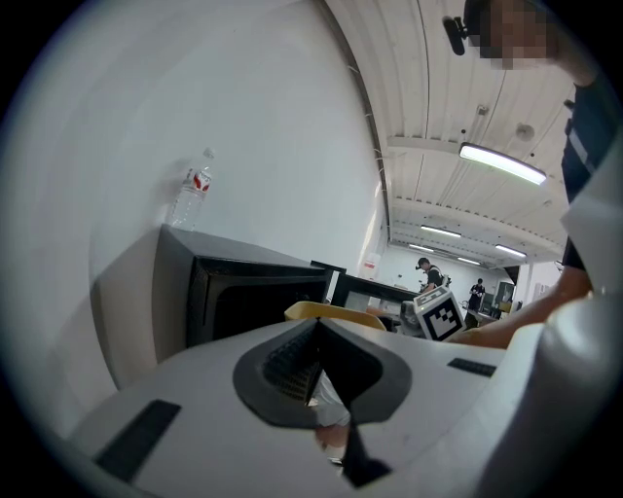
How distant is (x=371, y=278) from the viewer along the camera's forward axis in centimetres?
245.0

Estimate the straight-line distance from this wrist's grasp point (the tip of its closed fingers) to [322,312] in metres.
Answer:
0.22

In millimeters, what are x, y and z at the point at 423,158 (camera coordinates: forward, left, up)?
(1736, -1694, 1377)

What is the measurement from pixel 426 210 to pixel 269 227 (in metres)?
3.96

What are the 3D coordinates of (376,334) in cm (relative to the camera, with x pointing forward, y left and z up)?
(7.4, -3.6, -5.1)

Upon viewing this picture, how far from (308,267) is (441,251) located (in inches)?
225.79

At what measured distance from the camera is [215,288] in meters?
0.14

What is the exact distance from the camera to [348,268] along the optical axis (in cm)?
193.4

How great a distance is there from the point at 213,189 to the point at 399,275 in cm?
525.2

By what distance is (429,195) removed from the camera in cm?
262.7

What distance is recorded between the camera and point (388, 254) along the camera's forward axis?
4.74 m

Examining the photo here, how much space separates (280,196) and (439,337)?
0.72 metres

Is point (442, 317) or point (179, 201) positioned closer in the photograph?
point (442, 317)

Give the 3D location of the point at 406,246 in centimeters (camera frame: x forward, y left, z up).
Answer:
(446.0, -311.3, 2.3)

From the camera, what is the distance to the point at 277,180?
2.044 feet

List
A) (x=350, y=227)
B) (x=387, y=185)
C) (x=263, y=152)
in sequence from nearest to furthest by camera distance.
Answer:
(x=263, y=152)
(x=350, y=227)
(x=387, y=185)

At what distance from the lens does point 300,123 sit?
62.0 centimetres

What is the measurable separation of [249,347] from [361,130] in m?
1.88

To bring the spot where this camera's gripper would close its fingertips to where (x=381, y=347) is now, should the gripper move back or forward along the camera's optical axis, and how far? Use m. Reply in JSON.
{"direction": "back", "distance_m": 0.050}

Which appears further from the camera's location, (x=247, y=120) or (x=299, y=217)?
(x=299, y=217)

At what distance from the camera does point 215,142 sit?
357mm

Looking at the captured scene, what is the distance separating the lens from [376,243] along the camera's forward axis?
3.43 m

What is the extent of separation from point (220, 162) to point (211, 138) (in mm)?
85

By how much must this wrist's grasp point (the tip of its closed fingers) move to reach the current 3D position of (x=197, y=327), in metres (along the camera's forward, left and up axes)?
(0.017, 0.138, -0.036)

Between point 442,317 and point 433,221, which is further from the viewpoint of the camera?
point 433,221

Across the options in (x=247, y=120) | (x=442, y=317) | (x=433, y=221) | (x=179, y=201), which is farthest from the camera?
(x=433, y=221)

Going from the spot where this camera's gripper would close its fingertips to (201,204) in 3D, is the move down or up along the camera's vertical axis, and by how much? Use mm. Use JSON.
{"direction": "up", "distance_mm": 167}
